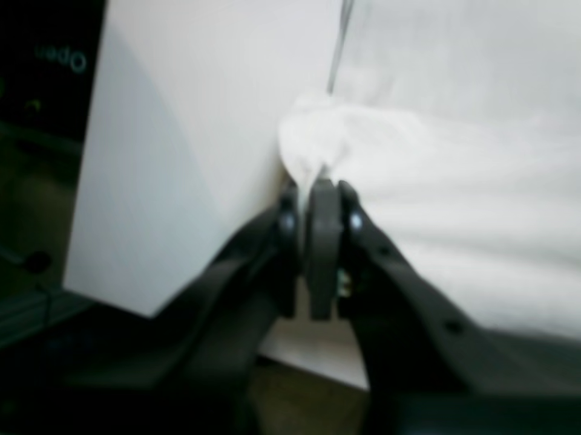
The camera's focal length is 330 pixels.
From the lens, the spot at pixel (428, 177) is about 17.1 centimetres away.
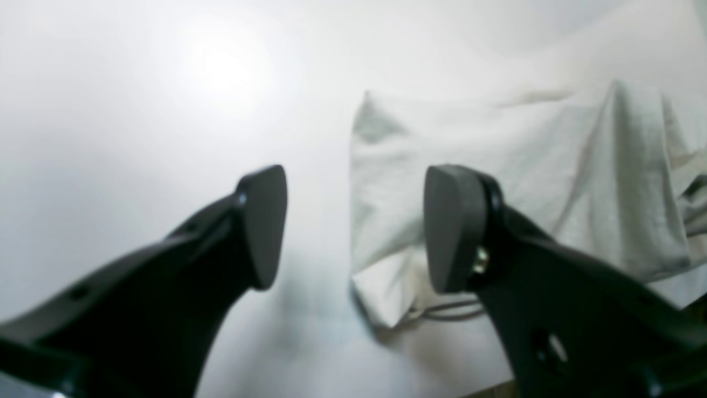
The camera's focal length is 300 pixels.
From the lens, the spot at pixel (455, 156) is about 15.9 centimetres away.
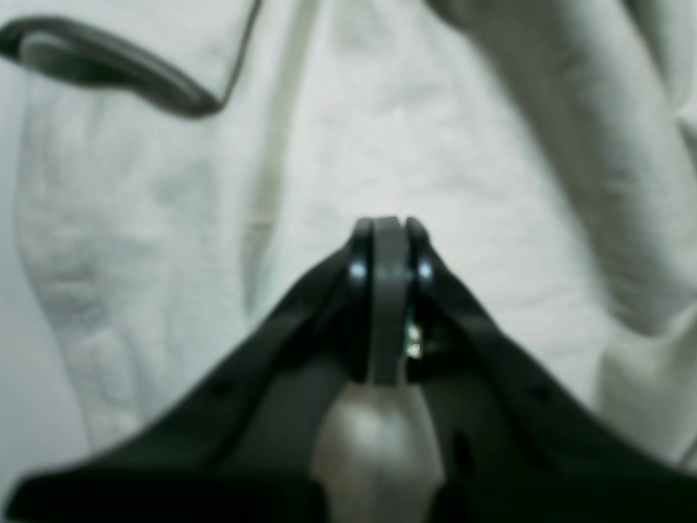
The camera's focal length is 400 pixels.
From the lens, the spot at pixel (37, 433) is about 14.9 centimetres away.
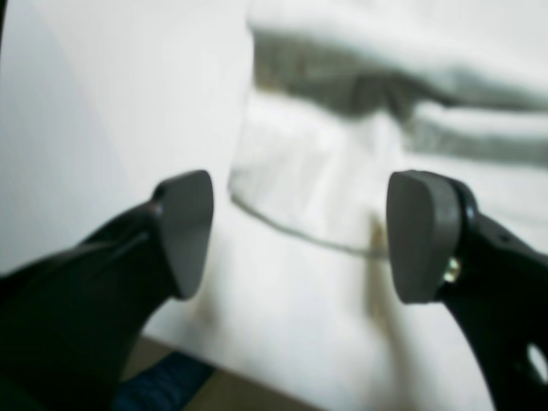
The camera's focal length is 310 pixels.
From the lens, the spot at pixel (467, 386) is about 14.5 centimetres away.
